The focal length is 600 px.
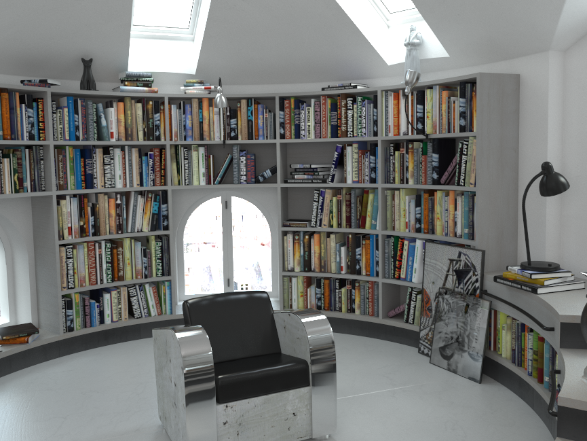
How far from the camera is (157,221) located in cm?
541

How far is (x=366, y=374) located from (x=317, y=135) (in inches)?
79.3

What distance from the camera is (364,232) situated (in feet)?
16.3

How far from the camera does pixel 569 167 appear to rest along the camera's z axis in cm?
392

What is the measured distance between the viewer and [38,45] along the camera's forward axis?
176 inches

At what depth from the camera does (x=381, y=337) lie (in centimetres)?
495

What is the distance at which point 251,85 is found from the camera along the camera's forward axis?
5.46m

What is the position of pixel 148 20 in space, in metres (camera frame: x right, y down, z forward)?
(-4.19, -5.81, 17.43)

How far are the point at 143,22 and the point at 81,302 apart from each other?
47.0 feet

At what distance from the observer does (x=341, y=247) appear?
16.8 ft

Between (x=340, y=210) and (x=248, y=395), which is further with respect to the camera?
(x=340, y=210)

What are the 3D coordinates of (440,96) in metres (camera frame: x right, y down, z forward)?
(1.08, -0.91, 4.39)

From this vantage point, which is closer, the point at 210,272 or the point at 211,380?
the point at 211,380

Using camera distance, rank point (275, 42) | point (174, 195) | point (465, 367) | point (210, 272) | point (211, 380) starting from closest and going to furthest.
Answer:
point (211, 380), point (465, 367), point (275, 42), point (174, 195), point (210, 272)

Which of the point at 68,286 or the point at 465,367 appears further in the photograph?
the point at 68,286

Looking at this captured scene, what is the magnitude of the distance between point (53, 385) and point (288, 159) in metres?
2.66

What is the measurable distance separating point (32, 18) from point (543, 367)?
4035mm

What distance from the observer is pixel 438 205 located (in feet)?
14.8

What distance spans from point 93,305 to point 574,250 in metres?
3.61

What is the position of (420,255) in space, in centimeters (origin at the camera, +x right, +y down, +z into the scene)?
(99, 27, 465)

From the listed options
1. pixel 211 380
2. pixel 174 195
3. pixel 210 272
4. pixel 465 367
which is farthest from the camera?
pixel 210 272

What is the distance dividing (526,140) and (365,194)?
1.37 meters

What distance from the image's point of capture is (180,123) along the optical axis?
16.8 feet
